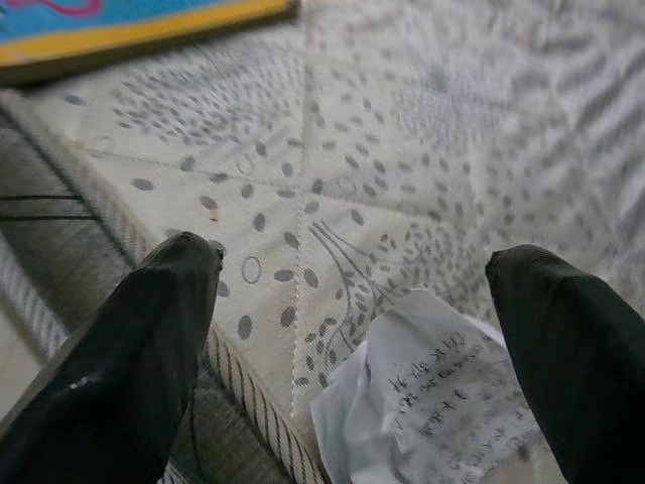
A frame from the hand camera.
Seen from the camera, the spot at <468, 46> lies at a depth of 301 mm.
Seen from the camera, the crumpled white paper at <432, 394> lies at a depth of 140 mm.
Seen from the camera, the spot at <359, 308> lies at a depth of 169 mm.
Seen from the camera, the spot at <398, 297> lies at a depth of 177 mm.
Seen from the camera, the spot at <280, 183> lies at a depth of 187 mm.
Seen from the camera, the spot at <66, 148> lies at a depth of 163 mm.
The distance between the lens and the spot at <368, 95> is 237 mm.
Along the camera's viewing axis, the spot at <508, 142> is 257 mm out.
